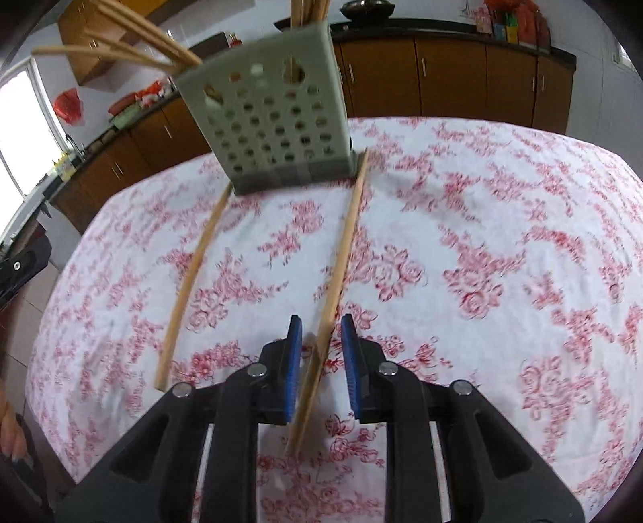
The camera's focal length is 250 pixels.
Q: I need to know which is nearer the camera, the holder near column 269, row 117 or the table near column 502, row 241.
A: The table.
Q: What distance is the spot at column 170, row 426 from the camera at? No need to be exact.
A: 5 centimetres.
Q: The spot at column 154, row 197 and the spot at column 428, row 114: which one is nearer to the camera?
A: The spot at column 154, row 197.
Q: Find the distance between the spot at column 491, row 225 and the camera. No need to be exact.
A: 15 centimetres.
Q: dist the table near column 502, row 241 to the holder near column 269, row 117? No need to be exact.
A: 20 centimetres.
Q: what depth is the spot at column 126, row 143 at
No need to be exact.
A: 118 centimetres.
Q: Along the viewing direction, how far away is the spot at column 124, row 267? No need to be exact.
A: 22 centimetres.
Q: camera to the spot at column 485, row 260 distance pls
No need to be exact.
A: 13 centimetres.
